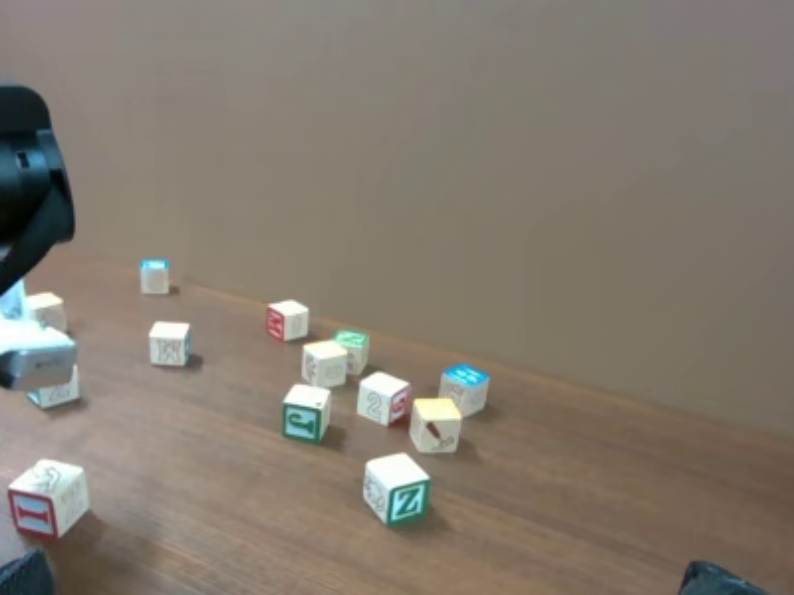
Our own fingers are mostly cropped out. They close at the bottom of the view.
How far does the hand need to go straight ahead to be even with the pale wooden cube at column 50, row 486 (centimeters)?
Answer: about 21.9 cm
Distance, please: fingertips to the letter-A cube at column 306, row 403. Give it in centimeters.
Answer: about 37.9 cm
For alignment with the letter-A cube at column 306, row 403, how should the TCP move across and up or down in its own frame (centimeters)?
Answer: 4.5 cm left and 15.7 cm down
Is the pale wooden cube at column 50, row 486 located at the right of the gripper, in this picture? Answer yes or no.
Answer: no
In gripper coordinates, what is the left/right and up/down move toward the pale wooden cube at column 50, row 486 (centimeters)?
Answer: 17.5 cm left and 14.2 cm down
